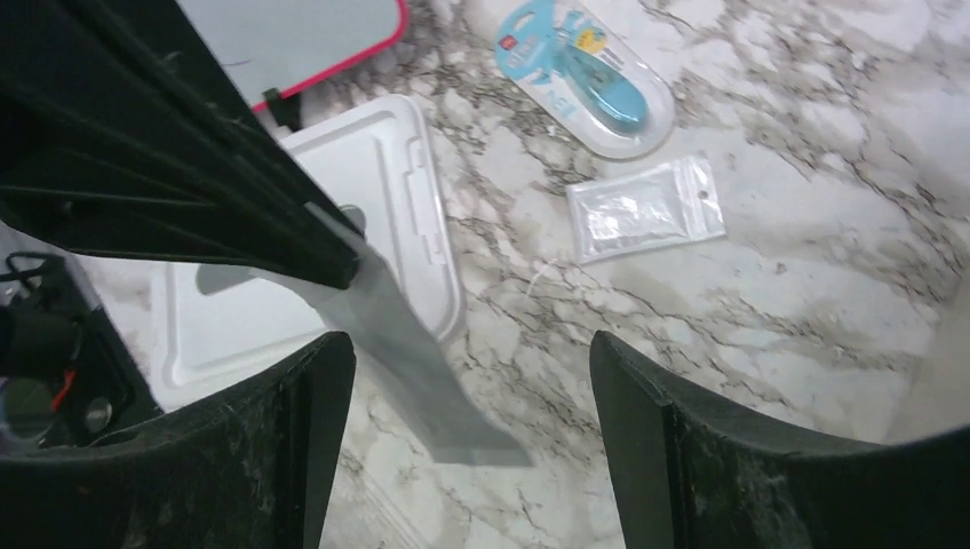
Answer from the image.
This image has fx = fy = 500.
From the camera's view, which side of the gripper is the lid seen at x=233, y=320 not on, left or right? right
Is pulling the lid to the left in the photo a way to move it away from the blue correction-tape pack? yes
